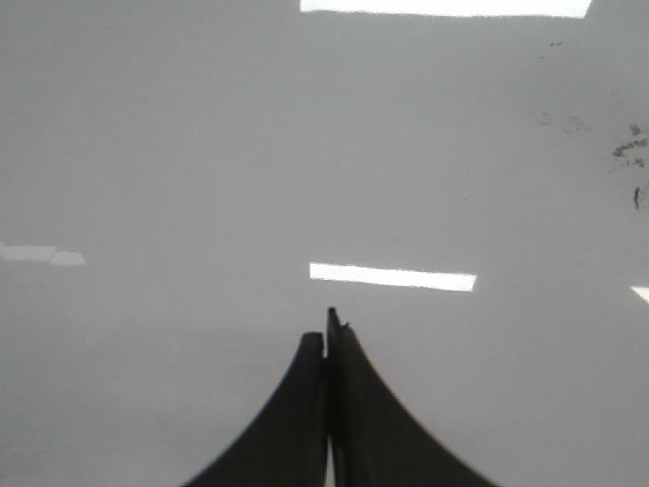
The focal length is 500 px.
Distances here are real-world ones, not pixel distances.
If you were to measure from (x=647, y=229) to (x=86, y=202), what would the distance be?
0.380 m

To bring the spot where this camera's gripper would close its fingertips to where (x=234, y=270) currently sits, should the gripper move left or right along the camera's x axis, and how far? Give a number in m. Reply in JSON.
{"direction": "left", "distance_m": 0.061}

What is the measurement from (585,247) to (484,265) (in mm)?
68

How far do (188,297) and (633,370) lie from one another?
11.54 inches

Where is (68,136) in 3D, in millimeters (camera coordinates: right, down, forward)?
(-178, -67, 354)

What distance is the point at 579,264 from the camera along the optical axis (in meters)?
0.333

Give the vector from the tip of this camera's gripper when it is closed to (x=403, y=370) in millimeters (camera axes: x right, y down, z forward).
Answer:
(50, 58, 208)

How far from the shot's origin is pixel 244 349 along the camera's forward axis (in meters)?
0.329

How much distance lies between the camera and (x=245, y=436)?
0.241 feet

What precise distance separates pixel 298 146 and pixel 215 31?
0.342ft

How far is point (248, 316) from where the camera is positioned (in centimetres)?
33.2

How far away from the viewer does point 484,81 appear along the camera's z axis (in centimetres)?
35.1

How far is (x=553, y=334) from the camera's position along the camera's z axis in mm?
326

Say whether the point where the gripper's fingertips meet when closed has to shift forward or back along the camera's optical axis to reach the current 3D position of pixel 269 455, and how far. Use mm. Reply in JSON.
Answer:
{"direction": "back", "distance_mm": 49}

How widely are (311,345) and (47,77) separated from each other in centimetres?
34.7

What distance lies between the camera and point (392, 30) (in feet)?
1.171

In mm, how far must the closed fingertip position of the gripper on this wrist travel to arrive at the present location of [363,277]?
218

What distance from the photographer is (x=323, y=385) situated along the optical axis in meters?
0.091

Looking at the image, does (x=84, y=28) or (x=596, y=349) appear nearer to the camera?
(x=596, y=349)

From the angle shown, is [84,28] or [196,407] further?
[84,28]

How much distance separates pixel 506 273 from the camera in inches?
13.08

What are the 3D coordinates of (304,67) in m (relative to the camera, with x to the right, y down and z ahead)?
(-0.012, -0.117, 0.355)

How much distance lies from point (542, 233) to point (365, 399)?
0.954 feet

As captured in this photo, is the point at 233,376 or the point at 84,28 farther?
the point at 84,28

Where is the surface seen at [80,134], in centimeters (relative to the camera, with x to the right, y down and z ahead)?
(-16.9, -6.8, 35.4)
